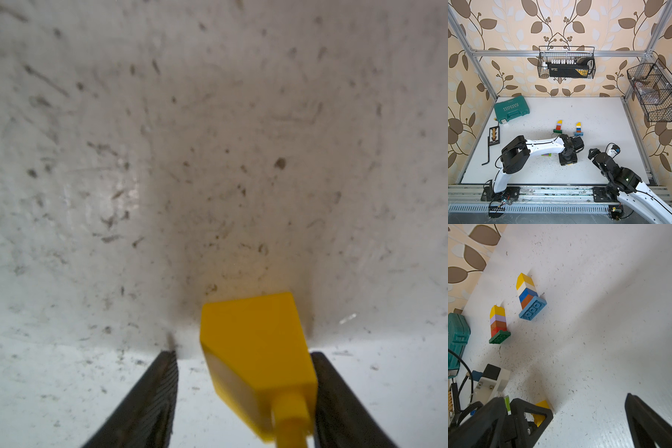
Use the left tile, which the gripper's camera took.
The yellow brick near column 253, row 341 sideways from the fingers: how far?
It comes to 0.3 centimeters to the right.
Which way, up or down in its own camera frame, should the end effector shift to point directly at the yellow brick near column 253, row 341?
Camera frame says up.
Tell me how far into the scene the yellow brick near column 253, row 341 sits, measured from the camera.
7.3 centimeters.
